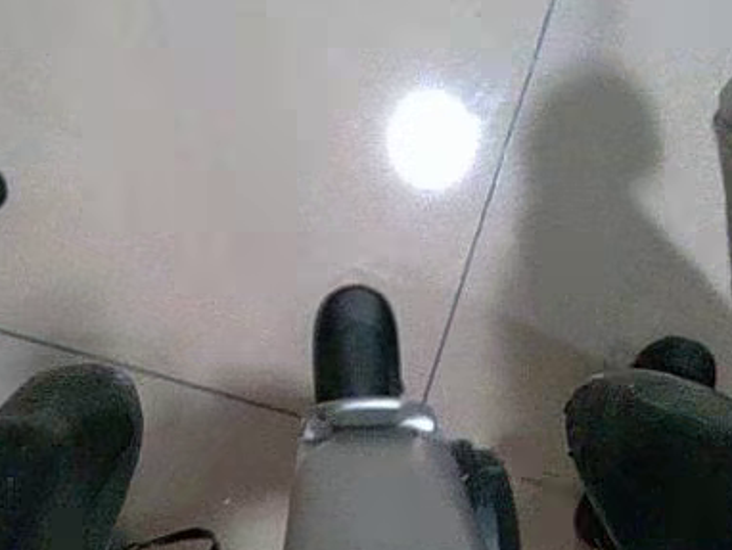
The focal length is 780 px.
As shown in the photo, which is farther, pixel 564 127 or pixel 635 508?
pixel 564 127

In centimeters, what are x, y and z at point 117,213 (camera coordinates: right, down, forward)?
(-20.4, -5.0, 62.5)

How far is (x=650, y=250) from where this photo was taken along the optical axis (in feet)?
2.149

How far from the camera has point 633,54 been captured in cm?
64.3

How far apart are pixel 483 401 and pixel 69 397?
23.34 inches

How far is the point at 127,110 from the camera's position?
617 millimetres

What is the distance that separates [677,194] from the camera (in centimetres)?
65.3

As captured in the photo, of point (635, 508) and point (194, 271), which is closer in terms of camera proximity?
point (635, 508)

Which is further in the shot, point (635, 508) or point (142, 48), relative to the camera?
point (142, 48)

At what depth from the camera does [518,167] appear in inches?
25.35

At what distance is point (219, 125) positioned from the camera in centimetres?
62.4

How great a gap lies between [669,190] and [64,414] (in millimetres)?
641

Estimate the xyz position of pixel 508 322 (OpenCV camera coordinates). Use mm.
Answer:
(117, 41, 654)

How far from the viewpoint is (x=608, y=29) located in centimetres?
64.0

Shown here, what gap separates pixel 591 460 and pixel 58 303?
1.954 feet

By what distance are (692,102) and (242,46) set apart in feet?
1.188

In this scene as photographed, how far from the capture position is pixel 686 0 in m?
0.642

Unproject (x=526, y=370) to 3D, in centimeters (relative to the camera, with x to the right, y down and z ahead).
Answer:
(13.3, 8.1, 65.8)

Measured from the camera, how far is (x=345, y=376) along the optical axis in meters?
0.609

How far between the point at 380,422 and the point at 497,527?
72mm

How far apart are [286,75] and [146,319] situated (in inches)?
9.01
